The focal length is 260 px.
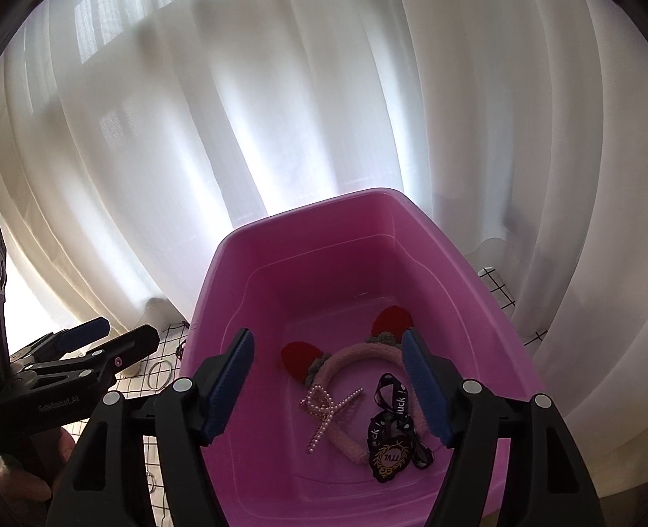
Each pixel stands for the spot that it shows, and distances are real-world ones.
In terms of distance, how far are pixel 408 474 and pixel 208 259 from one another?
1.316ft

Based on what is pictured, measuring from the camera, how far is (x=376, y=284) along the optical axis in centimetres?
41.9

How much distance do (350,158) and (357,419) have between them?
1.100ft

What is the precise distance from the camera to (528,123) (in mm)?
221

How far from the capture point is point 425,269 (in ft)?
0.920

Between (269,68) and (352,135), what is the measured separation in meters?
0.142

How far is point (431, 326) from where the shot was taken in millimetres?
289

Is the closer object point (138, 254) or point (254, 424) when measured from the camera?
point (254, 424)

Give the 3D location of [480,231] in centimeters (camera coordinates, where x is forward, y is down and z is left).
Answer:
(35.8, -5.2, -24.4)

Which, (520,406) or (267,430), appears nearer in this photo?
(520,406)

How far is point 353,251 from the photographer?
38.3 cm

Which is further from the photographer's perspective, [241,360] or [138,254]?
[138,254]

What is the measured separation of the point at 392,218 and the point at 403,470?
320 millimetres

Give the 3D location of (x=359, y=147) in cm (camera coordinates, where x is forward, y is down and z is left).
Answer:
(31.8, -15.2, -4.5)

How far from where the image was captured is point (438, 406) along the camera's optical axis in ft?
0.229

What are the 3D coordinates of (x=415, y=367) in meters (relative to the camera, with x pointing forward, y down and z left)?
(0.093, 0.040, -0.036)

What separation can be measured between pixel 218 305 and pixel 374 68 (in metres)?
0.339

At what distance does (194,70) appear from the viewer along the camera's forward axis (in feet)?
0.735

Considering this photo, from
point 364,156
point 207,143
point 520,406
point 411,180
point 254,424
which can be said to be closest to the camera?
point 520,406

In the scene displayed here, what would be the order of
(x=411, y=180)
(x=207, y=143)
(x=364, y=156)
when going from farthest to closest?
(x=411, y=180), (x=364, y=156), (x=207, y=143)

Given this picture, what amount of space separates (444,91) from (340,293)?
33.1 centimetres

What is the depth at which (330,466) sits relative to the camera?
0.813ft

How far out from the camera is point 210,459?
153mm
